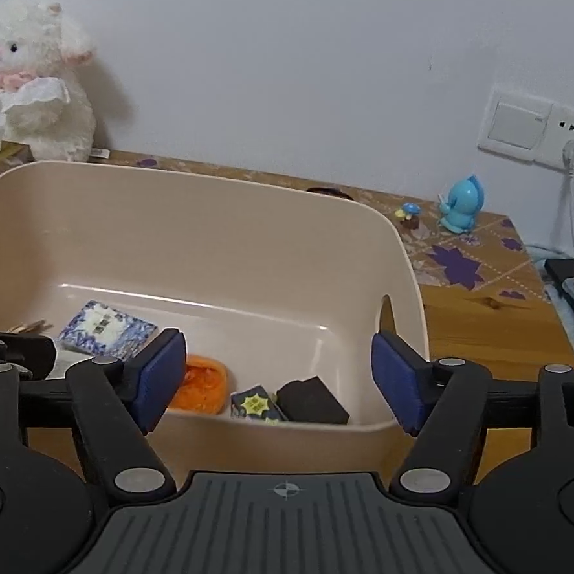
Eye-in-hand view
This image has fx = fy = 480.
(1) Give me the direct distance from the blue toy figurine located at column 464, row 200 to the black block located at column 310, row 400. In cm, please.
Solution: Best guess: 35.4 cm.
